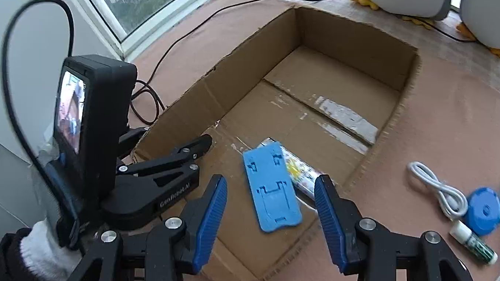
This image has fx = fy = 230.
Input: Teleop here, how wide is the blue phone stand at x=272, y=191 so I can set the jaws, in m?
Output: 0.038 m
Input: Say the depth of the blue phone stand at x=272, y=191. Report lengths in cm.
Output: 19.1 cm
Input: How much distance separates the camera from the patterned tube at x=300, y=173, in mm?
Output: 197 mm
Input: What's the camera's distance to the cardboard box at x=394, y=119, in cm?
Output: 15.1 cm
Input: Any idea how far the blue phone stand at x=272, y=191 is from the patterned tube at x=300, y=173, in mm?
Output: 29 mm
